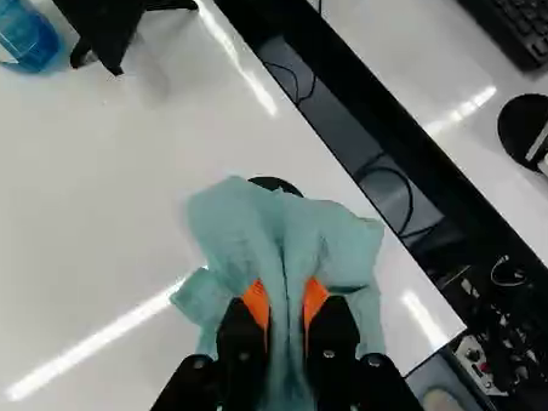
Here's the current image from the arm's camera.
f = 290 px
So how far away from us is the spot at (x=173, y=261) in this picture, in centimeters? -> Approx. 27.4 cm
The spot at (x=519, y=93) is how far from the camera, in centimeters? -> Approx. 31.0 cm
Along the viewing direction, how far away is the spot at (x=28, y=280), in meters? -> Approx. 0.273 m
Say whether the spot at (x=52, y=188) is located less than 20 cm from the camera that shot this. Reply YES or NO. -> NO
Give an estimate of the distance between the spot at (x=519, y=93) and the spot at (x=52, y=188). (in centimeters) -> Approx. 49.4 cm
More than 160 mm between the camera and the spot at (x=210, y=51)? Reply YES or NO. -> YES
